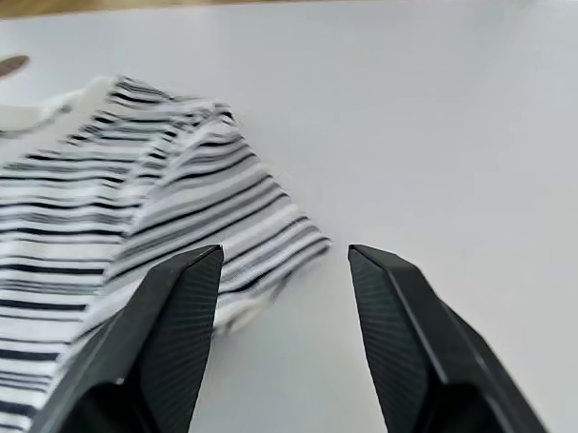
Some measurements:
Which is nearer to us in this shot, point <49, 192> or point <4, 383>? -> Point <4, 383> sits closer.
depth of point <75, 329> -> Depth: 107 millimeters.
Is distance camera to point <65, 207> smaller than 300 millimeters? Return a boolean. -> true
